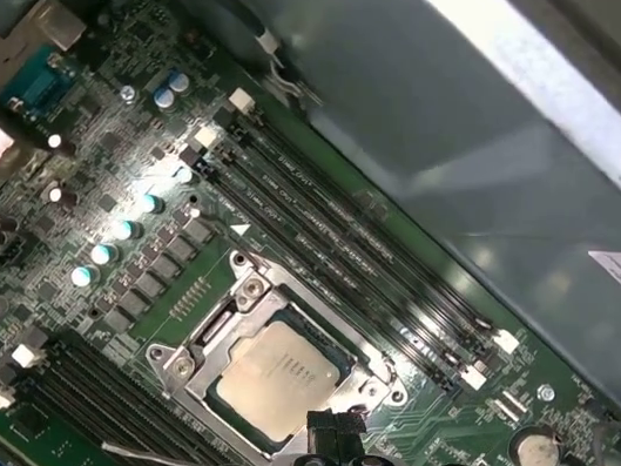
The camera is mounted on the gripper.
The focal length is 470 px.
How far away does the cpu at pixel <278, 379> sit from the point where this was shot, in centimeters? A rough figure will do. 20 cm
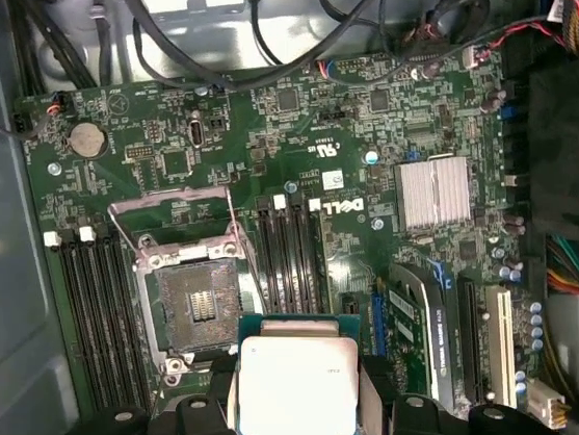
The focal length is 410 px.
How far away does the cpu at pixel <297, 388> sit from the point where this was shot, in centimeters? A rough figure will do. 15 cm
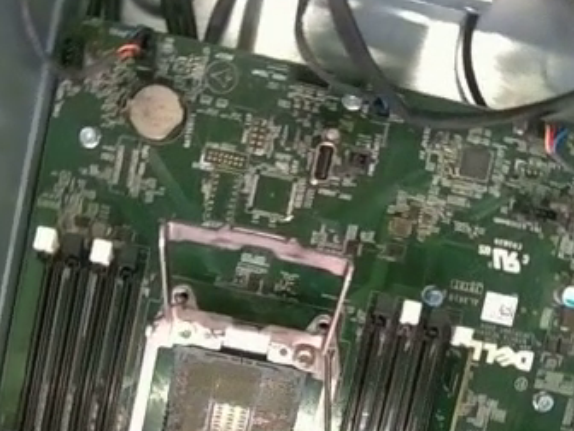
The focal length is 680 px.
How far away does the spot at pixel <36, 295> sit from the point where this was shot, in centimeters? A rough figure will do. 27 cm
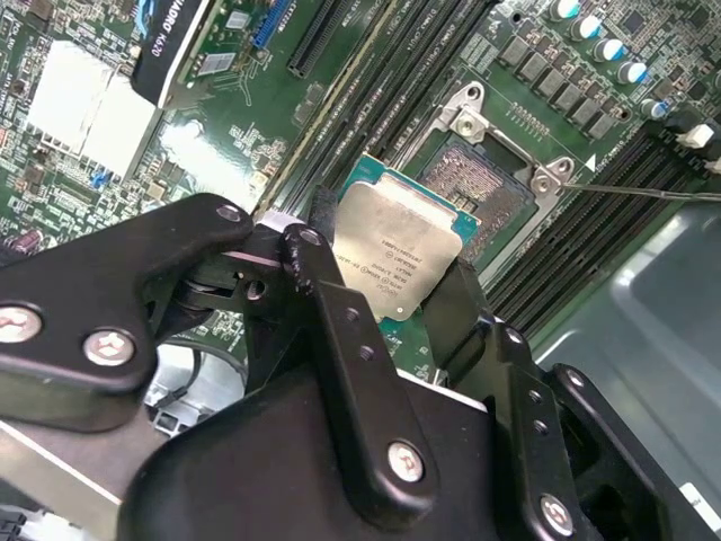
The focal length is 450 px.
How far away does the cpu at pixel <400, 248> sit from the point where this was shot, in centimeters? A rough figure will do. 14 cm
